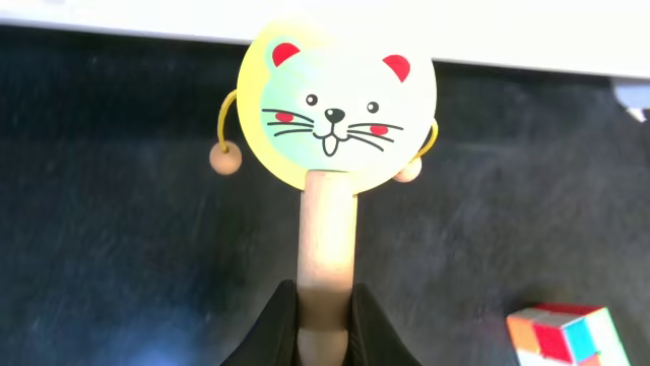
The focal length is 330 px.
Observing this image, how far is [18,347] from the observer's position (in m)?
0.182

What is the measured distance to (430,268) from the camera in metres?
0.270

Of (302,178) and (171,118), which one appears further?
(171,118)

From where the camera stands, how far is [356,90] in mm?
73

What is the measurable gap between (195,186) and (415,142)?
0.190m

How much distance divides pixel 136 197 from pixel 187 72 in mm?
99

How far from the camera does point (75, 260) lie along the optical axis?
0.652 feet

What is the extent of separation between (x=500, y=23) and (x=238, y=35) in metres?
0.186

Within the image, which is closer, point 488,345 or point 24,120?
point 24,120

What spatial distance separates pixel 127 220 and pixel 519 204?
1.077ft

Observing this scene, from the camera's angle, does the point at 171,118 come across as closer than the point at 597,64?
Yes

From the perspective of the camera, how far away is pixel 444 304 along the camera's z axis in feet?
0.870

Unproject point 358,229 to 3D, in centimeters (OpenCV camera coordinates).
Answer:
(2.7, 3.4, 25.9)

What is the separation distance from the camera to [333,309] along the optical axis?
0.078m

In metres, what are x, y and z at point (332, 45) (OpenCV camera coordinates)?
(0.002, -0.031, 0.073)

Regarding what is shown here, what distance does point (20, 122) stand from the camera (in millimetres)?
208

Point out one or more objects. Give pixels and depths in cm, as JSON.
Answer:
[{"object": "cat-face rattle drum", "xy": [335, 102], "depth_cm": 7.3}, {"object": "cube", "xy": [564, 333], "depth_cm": 23.4}]

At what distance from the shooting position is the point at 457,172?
302mm
